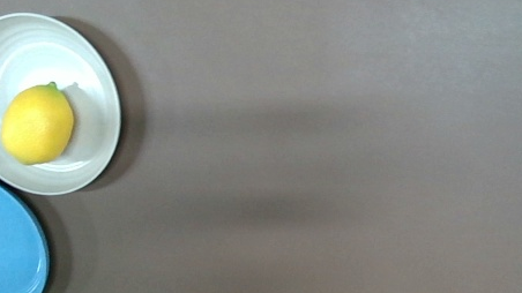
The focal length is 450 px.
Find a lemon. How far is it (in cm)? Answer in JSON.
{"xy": [38, 121], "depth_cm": 45.1}
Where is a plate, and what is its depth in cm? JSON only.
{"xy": [20, 52], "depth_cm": 48.7}
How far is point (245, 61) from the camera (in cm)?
46.9
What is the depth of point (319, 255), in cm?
50.7
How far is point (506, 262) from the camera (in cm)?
47.9
